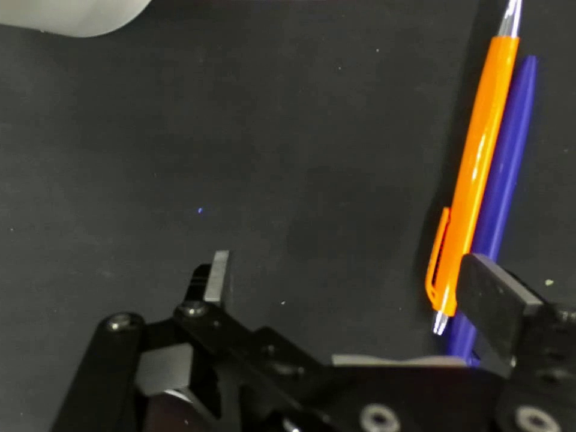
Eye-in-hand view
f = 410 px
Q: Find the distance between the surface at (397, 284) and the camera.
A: 19.0cm
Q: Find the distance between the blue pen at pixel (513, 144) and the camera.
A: 16.2cm
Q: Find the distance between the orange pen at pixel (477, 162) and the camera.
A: 16.3cm
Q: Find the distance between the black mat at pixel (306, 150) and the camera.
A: 17.4cm
